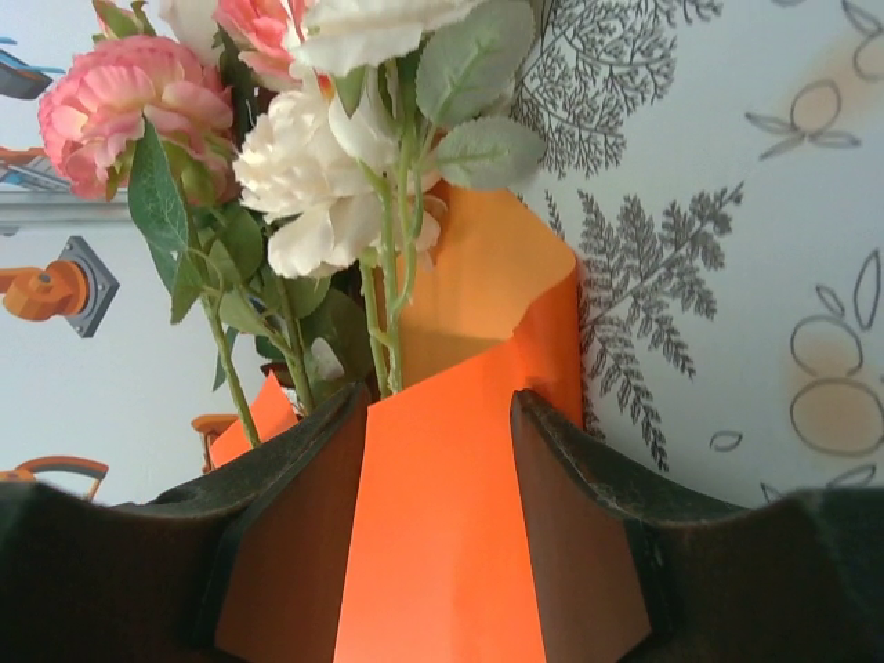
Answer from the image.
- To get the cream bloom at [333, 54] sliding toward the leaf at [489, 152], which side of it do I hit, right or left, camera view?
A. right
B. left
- B
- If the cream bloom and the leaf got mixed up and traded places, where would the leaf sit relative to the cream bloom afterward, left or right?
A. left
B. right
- A
